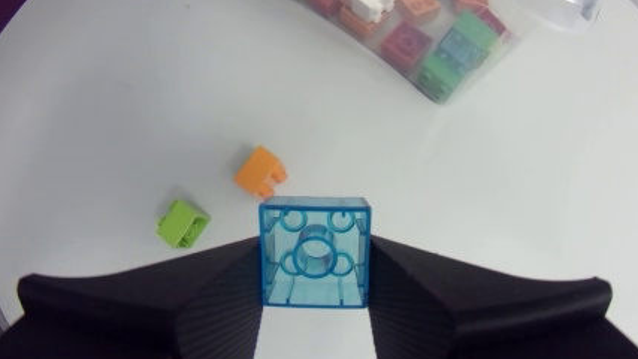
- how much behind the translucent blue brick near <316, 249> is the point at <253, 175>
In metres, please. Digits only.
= 0.133
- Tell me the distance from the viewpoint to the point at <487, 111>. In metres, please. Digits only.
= 0.267
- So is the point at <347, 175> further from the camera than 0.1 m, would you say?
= yes
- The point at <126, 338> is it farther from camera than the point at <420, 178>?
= no
